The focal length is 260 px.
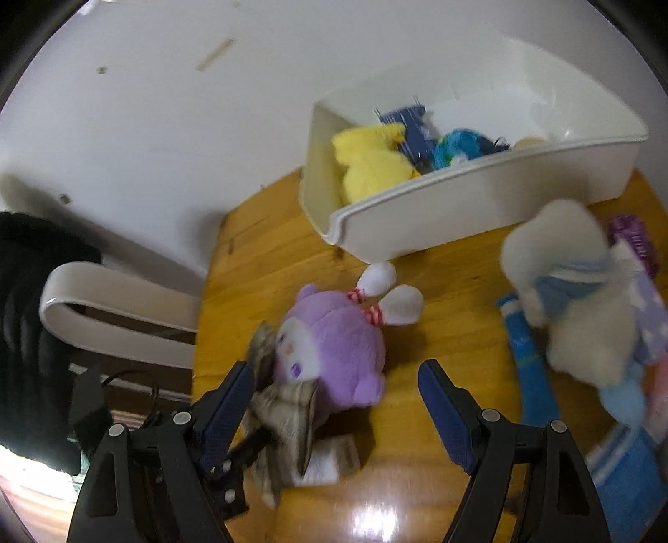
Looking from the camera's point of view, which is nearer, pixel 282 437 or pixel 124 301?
pixel 282 437

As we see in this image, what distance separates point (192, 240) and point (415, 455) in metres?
0.625

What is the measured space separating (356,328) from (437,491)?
0.474 feet

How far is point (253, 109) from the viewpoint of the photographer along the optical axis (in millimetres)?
296

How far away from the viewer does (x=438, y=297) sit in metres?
0.200

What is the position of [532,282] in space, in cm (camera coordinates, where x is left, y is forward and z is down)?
(-10.7, 11.3, -0.4)

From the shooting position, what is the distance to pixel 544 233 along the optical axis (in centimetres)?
10.1

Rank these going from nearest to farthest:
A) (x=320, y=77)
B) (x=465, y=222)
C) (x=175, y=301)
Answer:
(x=465, y=222) < (x=320, y=77) < (x=175, y=301)

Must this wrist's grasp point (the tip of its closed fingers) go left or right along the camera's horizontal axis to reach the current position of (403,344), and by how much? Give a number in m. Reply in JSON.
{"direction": "right", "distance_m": 0.053}

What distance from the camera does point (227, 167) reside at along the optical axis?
39.4 centimetres

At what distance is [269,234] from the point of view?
371mm

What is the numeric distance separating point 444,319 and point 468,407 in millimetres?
124

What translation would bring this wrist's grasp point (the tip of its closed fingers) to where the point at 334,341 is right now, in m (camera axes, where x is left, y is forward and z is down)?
(0.003, 0.038, -0.002)

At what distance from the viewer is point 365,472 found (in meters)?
0.175

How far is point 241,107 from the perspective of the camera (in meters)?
0.291

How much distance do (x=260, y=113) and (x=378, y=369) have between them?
14.60 inches

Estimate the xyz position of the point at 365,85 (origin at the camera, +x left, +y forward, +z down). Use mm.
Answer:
(-36, 259, -267)

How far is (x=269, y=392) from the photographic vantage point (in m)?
0.184

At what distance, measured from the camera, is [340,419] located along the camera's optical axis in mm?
206

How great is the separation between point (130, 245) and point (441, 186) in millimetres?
751

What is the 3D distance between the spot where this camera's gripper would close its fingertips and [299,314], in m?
0.070

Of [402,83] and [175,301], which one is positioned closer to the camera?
[402,83]

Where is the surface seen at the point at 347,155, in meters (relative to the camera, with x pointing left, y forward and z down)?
(-0.010, 0.247, -0.141)

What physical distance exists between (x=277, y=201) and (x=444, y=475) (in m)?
0.420

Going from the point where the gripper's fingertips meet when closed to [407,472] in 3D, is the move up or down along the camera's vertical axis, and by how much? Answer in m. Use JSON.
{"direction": "down", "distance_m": 0.106}

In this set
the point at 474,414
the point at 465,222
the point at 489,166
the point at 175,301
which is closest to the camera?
the point at 474,414
